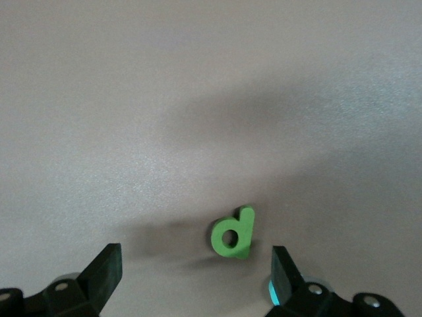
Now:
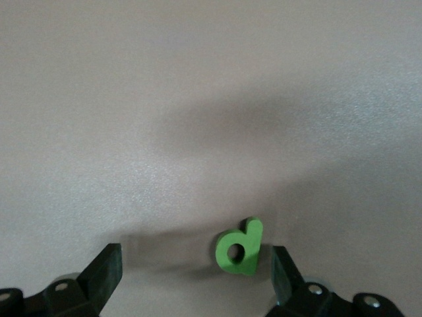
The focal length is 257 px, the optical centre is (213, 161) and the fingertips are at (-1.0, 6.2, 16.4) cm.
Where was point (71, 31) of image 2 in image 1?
[73, 31]
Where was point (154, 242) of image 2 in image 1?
[154, 229]
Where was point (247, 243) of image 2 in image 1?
[240, 229]
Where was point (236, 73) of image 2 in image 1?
[229, 70]
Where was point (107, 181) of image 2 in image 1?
[109, 173]
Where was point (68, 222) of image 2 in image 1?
[74, 211]
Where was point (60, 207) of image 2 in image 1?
[67, 197]
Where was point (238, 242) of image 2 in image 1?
[232, 228]
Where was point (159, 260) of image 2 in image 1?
[159, 248]
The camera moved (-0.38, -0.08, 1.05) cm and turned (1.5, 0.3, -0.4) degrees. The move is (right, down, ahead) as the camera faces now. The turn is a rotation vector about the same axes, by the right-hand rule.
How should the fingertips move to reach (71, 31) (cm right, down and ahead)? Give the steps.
Match in image 1: (73, 31)
Lens distortion: small
Without the rotation = (73, 31) rotated by (-1.5, -0.3, 0.4) degrees = (74, 38)
Disparity in y = 38 - 31 = 7 px, too small to triangulate
Estimated depth ≈ 15.3 cm
Right of the camera ≈ -8.6 cm
Down from the camera ≈ -7.8 cm
Offset = (right, down, depth) - fingertips = (-8.6, -7.8, 15.3) - (-1.0, 6.2, 16.4) = (-7.6, -14.0, -1.1) cm
Between the fingers? no
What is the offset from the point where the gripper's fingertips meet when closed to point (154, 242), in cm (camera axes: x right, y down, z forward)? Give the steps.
Match in image 1: (154, 229)
Lens distortion: small
Without the rotation = (154, 229) rotated by (-1.5, -0.3, 0.4) degrees = (152, 236)
Disparity in y = 236 - 242 = -6 px, too small to triangulate
Estimated depth ≈ 15.3 cm
Right of the camera = (x - centre x) × depth / focal length = (154 - 213) × 15.3 / 257 = -3.5 cm
Down from the camera = (y - centre y) × depth / focal length = (242 - 161) × 15.3 / 257 = 4.8 cm
Offset = (right, down, depth) - fingertips = (-3.5, 4.8, 15.3) - (-1.0, 6.2, 16.4) = (-2.5, -1.4, -1.1) cm
Between the fingers? maybe
